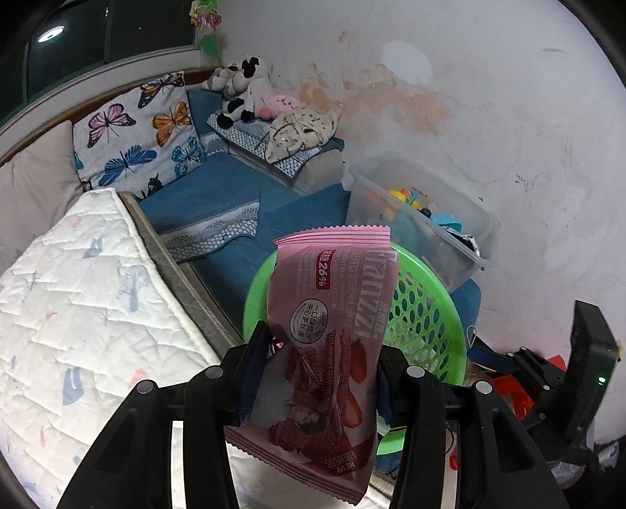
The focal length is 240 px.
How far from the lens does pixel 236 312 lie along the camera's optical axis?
551 millimetres

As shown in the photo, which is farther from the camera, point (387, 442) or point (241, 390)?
point (387, 442)

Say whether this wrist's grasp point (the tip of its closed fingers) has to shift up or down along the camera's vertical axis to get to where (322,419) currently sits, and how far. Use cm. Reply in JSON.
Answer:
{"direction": "down", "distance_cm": 2.7}

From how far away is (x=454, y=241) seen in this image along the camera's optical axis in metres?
0.470

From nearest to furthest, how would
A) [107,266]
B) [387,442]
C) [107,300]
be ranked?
[387,442], [107,300], [107,266]

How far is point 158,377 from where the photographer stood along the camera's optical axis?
16.9 centimetres

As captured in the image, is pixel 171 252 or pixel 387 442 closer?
pixel 387 442

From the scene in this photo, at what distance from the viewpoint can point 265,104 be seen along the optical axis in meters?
0.862

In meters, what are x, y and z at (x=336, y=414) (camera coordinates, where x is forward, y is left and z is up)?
(0.082, -0.009, -0.059)

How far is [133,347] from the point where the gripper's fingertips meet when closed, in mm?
187

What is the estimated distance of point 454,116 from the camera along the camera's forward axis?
1.807 feet

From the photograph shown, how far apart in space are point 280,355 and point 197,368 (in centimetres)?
13.1

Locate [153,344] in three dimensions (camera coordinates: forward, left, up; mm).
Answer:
(187, 154, -76)

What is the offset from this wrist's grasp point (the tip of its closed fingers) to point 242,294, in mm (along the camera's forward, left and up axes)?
(452, 174, -36)

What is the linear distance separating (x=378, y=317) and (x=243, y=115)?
110.8 cm

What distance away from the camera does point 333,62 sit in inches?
27.34

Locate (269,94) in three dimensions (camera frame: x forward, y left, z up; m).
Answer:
(0.874, 0.193, 0.776)

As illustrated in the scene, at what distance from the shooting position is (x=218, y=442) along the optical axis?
4.7 cm

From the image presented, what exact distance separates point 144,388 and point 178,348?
14.9cm

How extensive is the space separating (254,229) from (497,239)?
2.397 ft

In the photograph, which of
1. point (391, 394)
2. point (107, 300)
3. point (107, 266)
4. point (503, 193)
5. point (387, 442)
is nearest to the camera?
point (391, 394)

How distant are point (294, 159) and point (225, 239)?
376 millimetres

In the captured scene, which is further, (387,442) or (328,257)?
(387,442)

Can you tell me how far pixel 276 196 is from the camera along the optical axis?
876mm

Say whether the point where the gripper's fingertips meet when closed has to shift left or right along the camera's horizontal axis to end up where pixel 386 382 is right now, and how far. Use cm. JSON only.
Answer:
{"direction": "right", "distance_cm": 2.7}

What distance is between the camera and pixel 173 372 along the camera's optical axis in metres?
0.176

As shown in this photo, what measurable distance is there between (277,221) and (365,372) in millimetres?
725
